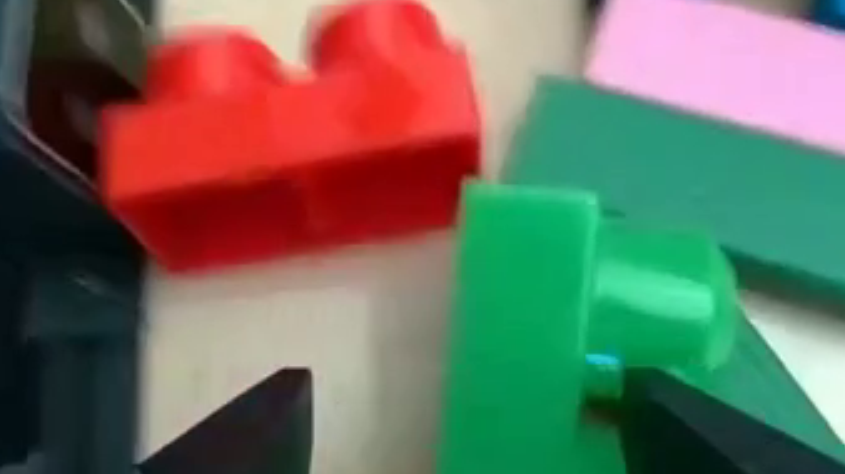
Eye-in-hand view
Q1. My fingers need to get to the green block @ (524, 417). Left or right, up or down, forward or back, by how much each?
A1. right by 0.8 centimeters, down by 0.3 centimeters, back by 0.2 centimeters

